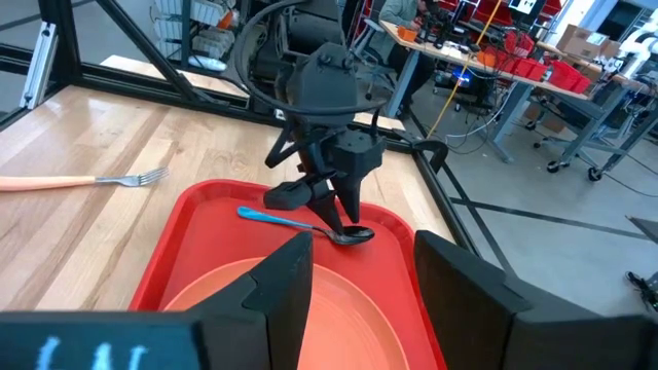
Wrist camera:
(1) Looking at this photo, is pixel <108, 111> farther from the camera than pixel <564, 58>?
Solution: no
(2) Find the depth of pixel <451, 49>. Answer in millimeters.
Solution: 2712 mm
(3) How far away does pixel <159, 226> sit from the point where this was shot, in millimeters?
Solution: 427 mm
(4) Determine whether pixel <11, 67> is located at a distance greater than 1000 mm from the camera.
Solution: no
(5) Estimate depth: pixel <436, 278>. Answer in millimeters.
Solution: 87 mm
